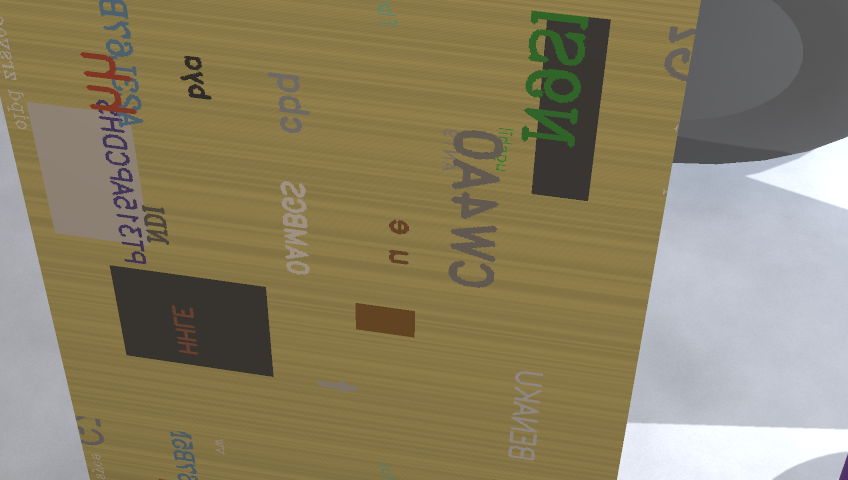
Depth of pixel column 323, row 407 minus depth of pixel column 567, row 35? Tell me briefly.

Looks like 11.1 centimetres.

Along the viewing direction, how far away is pixel column 686, row 228? Answer in a sentence.

I'd estimate 64.1 centimetres.

Tell me how much more distant pixel column 685, row 262 is than pixel column 236, row 377. Tell me briefly.

17.6 centimetres farther.

Who is nearer to the camera, pixel column 811, row 167 or pixel column 326, row 163? Answer in a sentence.

I'd say pixel column 326, row 163.

How far is it from pixel column 685, row 262 over to pixel column 236, row 377? Tell me briefly.

Around 25.2 centimetres, point to point.

